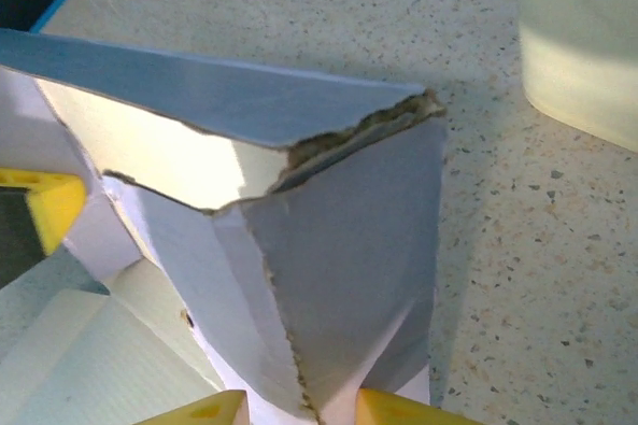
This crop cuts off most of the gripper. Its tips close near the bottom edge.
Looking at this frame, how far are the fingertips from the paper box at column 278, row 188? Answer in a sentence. Distance is 6.0cm.
